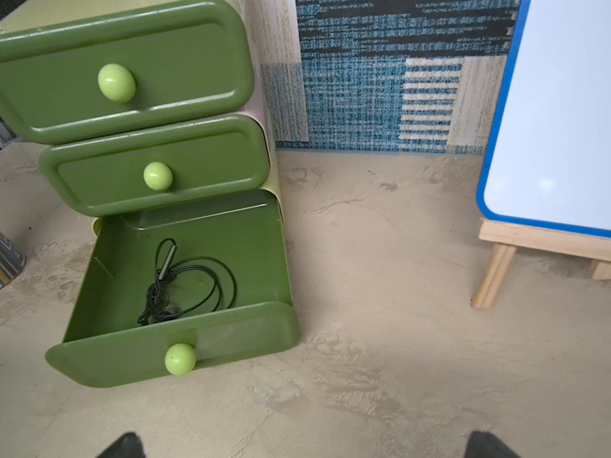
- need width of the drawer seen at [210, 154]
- 7.4 centimeters.
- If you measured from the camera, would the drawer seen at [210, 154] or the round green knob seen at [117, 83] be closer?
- The round green knob.
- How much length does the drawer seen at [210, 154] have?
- 20.0 centimeters.
